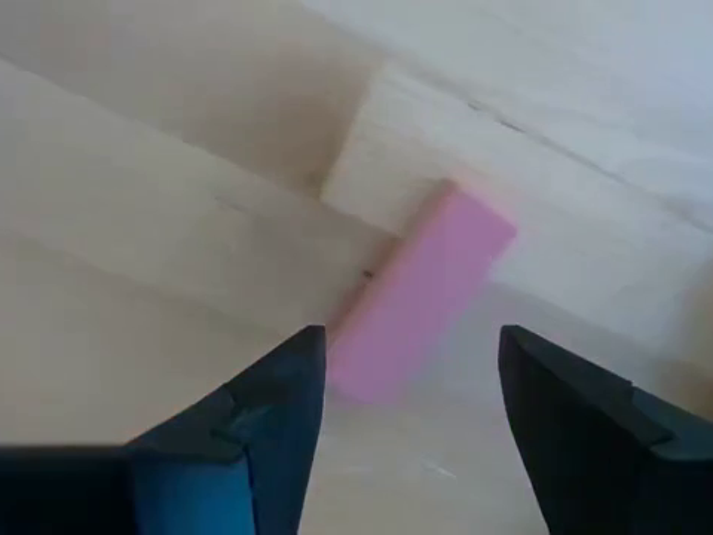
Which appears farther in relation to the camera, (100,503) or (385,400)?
(385,400)

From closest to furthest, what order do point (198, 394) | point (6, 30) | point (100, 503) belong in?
1. point (100, 503)
2. point (6, 30)
3. point (198, 394)

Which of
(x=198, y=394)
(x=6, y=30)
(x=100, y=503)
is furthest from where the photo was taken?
(x=198, y=394)

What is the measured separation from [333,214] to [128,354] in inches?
3.42

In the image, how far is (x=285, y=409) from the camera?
0.071 m

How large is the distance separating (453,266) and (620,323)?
0.235 feet

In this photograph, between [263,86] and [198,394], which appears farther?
[198,394]

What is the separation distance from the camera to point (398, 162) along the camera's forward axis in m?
0.155

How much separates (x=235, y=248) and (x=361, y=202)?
4.4cm

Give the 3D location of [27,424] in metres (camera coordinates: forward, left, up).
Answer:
(0.176, 0.119, -0.057)

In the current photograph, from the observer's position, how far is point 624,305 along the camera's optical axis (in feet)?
0.583

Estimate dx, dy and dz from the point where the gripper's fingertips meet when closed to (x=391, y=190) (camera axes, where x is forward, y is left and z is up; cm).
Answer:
(4.9, 0.3, 4.4)

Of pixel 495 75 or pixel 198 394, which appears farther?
pixel 198 394

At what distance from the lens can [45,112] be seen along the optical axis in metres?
0.143

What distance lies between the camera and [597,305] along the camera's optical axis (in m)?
0.177

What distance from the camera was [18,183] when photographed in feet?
0.489

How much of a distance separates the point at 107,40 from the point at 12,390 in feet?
0.403

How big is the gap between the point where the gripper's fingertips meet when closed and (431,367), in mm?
76

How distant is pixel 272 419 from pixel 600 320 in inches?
6.06

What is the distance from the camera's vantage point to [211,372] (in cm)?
17.5

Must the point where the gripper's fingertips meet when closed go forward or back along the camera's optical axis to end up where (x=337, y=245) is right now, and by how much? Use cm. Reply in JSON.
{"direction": "forward", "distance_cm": 5.4}

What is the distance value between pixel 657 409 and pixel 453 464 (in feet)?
0.477

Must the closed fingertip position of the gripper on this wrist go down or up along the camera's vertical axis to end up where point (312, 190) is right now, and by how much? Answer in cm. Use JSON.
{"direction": "up", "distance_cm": 4.4}

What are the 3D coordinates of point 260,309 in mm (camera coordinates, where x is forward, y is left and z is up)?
(168, 33, -15)

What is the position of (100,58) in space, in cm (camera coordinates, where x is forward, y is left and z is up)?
(13.9, 7.3, 6.0)

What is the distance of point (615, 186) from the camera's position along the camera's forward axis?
162 mm

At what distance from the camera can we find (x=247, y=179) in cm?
15.3
